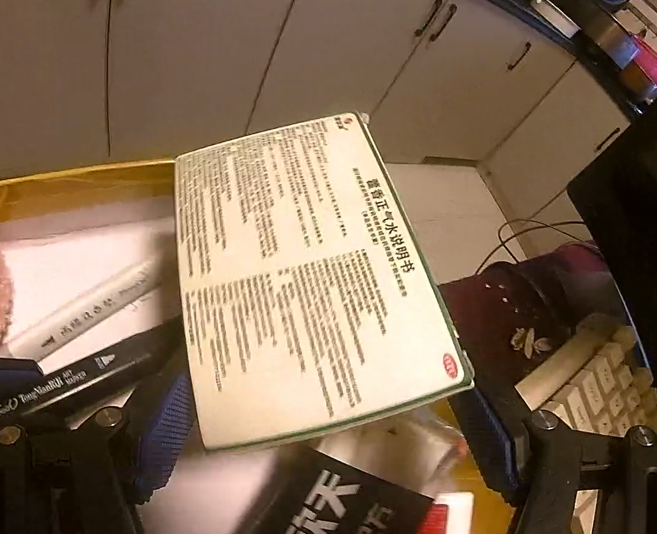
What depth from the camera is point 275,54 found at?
30.25 inches

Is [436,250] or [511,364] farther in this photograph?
[436,250]

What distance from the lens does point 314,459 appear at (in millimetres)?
111

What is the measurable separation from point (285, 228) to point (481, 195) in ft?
5.155

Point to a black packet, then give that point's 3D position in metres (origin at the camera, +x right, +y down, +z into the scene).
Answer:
(323, 524), at (-0.001, 0.077, 0.094)

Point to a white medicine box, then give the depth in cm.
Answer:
(311,272), 10.0 cm

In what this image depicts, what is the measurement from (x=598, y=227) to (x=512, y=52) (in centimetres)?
104.7

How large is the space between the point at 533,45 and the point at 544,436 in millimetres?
1296

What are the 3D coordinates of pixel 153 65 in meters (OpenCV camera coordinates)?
(-0.385, -0.434, 0.675)

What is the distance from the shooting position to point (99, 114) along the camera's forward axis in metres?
0.729

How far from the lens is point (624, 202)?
198mm

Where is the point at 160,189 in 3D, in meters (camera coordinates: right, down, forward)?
(-0.069, -0.031, 0.142)

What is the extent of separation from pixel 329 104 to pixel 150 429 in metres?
1.033

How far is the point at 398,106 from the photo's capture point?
3.512 feet

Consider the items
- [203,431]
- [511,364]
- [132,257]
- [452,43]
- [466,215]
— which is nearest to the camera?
[203,431]

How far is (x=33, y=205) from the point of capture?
0.115 metres

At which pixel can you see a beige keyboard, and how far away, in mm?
(606, 383), 184 mm

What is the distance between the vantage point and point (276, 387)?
8.7 cm

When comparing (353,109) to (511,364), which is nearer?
(511,364)

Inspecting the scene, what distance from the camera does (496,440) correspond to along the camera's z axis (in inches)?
2.90
